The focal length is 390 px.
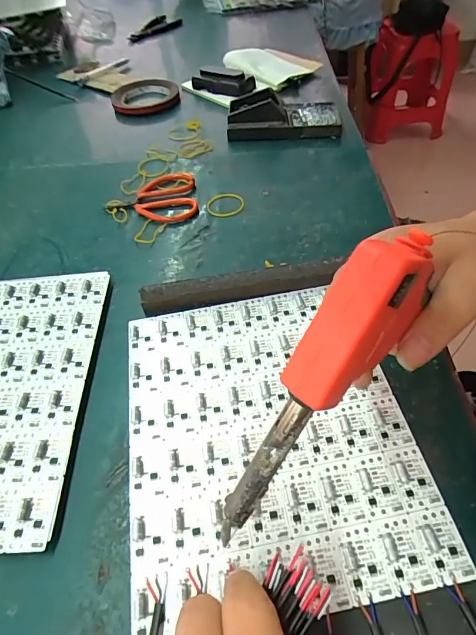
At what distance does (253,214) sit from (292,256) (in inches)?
3.36

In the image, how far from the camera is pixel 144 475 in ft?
0.89

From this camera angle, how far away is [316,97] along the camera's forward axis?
0.67m

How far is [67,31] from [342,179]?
945 mm

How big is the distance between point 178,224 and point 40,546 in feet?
1.08

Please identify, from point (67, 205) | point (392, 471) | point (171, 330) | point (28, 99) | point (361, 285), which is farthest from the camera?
point (28, 99)

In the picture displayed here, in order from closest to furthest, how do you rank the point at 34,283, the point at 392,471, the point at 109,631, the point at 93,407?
the point at 109,631, the point at 392,471, the point at 93,407, the point at 34,283

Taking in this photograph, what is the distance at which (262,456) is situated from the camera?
20.0 cm

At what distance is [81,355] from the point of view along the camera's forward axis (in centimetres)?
33.0

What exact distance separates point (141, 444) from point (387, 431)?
18.2cm

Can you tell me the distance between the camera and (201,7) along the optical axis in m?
1.03

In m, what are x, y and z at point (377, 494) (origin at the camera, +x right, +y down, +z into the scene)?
(0.093, 0.117, 0.256)

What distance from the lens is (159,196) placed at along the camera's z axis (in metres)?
0.48

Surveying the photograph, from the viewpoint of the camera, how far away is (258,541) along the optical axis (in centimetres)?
24.3

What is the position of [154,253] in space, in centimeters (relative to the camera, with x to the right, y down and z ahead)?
(-9.1, -7.0, 42.1)

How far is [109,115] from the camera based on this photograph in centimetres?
66.0

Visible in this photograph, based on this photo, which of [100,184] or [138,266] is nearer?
[138,266]

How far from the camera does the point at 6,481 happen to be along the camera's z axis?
27.0 centimetres

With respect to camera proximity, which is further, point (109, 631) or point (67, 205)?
point (67, 205)

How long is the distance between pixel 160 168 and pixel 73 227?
0.15 metres

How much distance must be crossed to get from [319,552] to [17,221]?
482mm

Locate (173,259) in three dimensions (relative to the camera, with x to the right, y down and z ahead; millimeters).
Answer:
(-68, -61, 409)

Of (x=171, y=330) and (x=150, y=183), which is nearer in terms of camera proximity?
(x=171, y=330)
